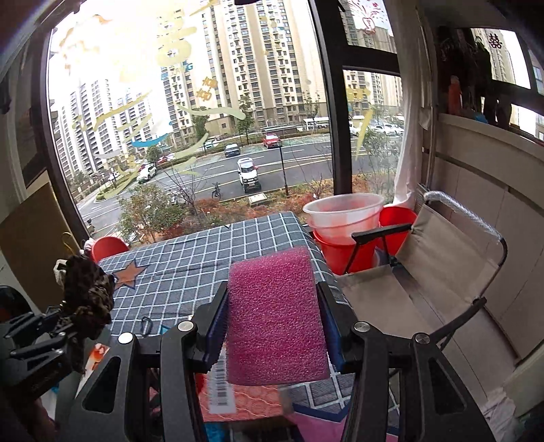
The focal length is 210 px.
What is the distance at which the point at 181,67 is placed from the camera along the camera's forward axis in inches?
27.16

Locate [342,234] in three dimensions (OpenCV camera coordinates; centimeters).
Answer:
(27.8, 0.5, 80.9)

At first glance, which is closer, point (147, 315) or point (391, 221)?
point (147, 315)

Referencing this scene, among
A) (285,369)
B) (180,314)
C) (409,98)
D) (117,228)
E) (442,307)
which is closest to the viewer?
(285,369)

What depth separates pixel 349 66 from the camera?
74.8 centimetres

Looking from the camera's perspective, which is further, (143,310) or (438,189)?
(438,189)

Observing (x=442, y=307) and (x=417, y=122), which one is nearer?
(x=442, y=307)

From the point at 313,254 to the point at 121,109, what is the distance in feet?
3.64

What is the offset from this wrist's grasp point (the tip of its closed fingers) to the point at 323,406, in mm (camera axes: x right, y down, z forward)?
(65, 192, 71)

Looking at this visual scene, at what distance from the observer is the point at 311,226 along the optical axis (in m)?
0.90

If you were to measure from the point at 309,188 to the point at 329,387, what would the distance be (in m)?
1.05

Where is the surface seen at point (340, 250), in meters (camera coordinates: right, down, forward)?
(0.284, 0.075, 0.856)

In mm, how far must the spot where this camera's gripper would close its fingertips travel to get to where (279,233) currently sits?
433

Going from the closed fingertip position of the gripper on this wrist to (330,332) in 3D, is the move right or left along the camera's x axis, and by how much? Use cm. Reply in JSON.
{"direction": "right", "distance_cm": 2.2}

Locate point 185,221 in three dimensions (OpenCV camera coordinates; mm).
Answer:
(-494, -63, 1116)

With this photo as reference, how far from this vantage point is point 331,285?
1.249 feet

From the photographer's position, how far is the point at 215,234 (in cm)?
62.1

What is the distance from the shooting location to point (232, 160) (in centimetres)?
100.2

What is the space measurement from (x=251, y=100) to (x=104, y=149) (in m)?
0.82

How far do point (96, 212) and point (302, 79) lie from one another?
1.41m

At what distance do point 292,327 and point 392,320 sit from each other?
0.67 metres

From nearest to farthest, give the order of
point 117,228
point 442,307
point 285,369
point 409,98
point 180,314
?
point 285,369
point 180,314
point 442,307
point 409,98
point 117,228

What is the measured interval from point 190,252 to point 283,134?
2.455 ft

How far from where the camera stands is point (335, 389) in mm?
216

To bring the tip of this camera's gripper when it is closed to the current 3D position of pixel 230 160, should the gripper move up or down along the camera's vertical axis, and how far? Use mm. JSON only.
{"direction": "up", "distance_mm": 399}

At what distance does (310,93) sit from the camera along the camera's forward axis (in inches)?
34.69

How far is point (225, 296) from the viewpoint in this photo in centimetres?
9.9
